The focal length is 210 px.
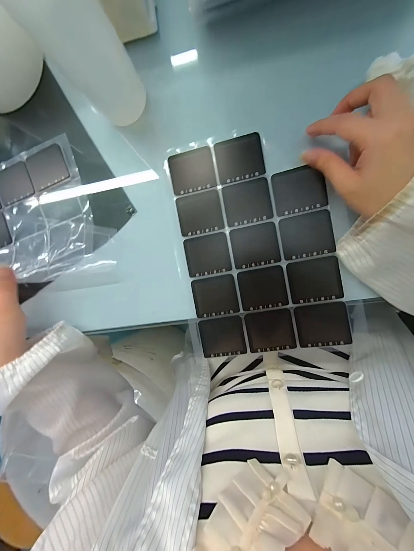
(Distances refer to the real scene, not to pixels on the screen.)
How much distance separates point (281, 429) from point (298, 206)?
0.798 ft

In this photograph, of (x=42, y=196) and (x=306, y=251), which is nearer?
(x=306, y=251)

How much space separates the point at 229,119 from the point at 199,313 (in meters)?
0.33

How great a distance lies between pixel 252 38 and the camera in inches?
11.21

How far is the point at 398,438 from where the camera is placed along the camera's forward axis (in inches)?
7.47

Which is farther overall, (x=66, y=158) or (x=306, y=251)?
(x=66, y=158)

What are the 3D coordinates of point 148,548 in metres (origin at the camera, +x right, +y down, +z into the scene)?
(-0.043, 0.202, 0.155)

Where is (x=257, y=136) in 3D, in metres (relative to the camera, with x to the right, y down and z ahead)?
(0.060, -0.163, 0.246)

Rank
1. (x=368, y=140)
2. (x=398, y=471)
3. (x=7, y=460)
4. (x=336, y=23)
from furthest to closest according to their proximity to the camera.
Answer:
(x=7, y=460) → (x=336, y=23) → (x=368, y=140) → (x=398, y=471)

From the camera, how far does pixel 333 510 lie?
15.7 cm

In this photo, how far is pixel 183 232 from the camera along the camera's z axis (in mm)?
267

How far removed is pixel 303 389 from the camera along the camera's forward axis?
26.1 centimetres

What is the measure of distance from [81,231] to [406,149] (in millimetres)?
356

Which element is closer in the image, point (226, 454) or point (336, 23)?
point (226, 454)

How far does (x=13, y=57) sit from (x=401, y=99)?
1.372ft

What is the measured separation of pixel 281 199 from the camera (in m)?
0.25

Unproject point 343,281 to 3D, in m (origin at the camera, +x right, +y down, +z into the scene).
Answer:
(0.154, 0.007, 0.236)

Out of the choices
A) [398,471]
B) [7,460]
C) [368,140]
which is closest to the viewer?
[398,471]

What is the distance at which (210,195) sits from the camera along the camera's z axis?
262 millimetres

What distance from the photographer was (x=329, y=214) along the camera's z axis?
0.23m

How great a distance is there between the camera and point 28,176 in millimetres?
295

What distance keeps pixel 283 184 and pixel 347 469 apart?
27.9 centimetres

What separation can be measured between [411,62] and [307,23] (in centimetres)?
19.4
